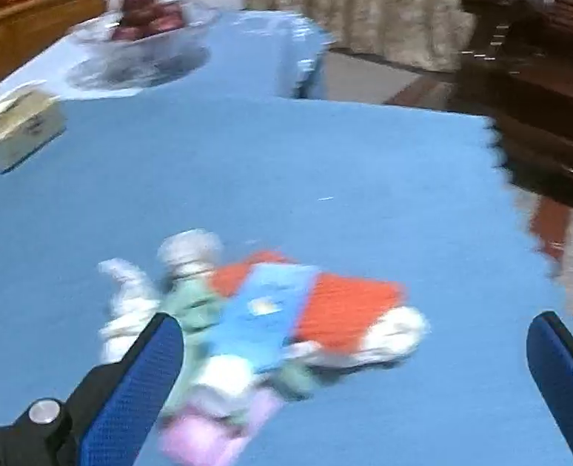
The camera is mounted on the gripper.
Looking at this photo, would you say the spot at pixel (452, 105) is nearer to the camera than the spot at pixel (548, 261)?
=> No
What distance separates the spot at pixel (366, 287) from the camera?
=> Approx. 0.29 m
Tell me the distance from the viewpoint to the spot at pixel (434, 3).
=> Approx. 1.92 m
What is the direct line distance between the spot at pixel (452, 105) and the spot at pixel (322, 387)?
=> Approx. 1.26 m
Give me the range from the camera to the spot at pixel (431, 107).
=> Approx. 1.78 m
How much distance lies between the spot at pixel (455, 4) and the spot at pixel (431, 107), point to point?
=> Approx. 0.60 m
